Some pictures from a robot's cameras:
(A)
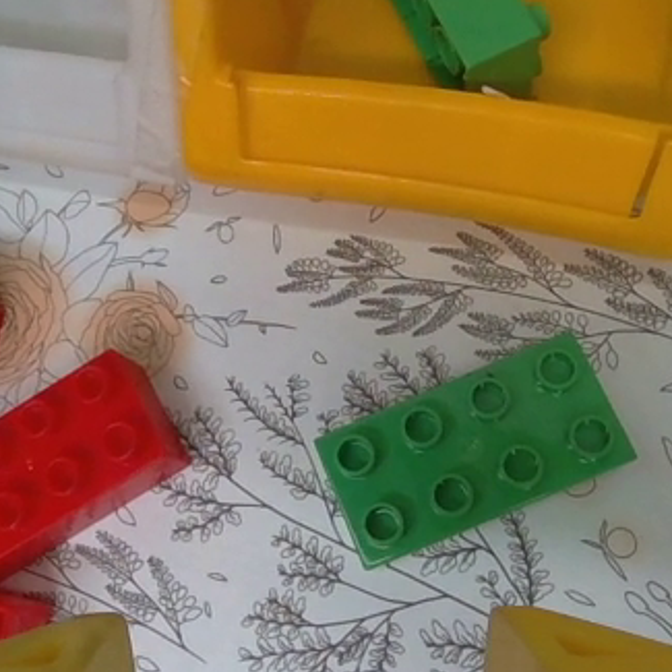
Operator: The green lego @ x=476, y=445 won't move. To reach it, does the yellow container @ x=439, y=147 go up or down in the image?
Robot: Down
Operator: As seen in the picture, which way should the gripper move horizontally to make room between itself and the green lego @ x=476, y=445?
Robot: Left
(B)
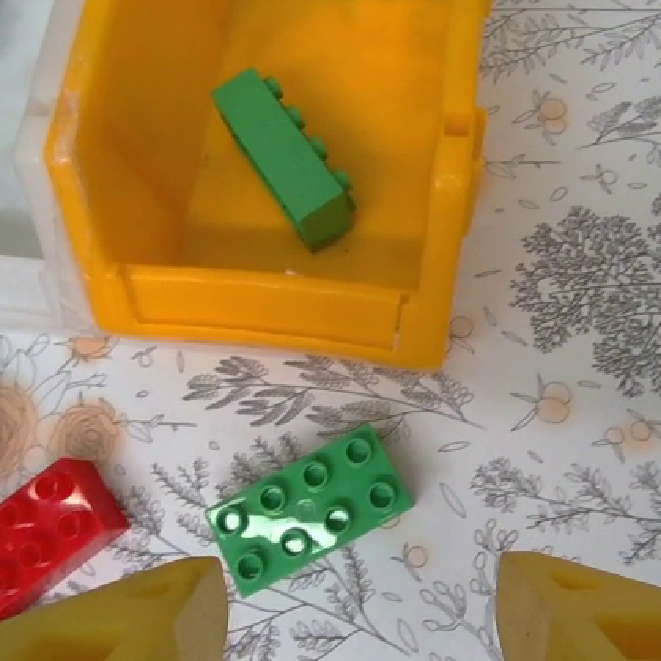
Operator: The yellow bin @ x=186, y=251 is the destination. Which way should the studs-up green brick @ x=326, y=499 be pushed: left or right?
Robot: Left
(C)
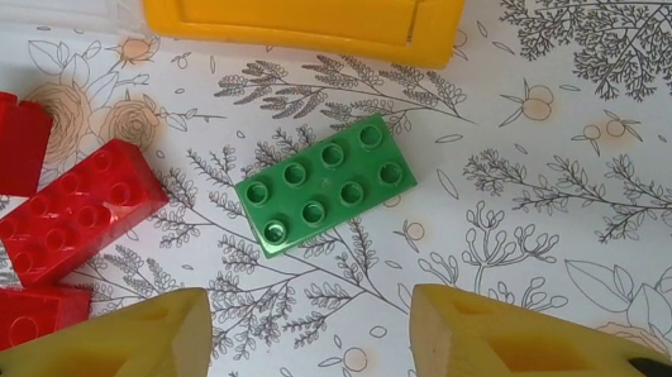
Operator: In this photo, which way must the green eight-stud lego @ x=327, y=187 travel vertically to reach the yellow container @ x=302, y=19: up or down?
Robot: Up
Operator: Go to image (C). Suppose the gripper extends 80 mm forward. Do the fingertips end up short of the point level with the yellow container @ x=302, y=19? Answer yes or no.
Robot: Yes
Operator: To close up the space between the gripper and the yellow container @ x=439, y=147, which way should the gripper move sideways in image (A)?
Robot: Right
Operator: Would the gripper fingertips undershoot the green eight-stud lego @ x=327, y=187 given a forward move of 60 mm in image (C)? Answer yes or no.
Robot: Yes
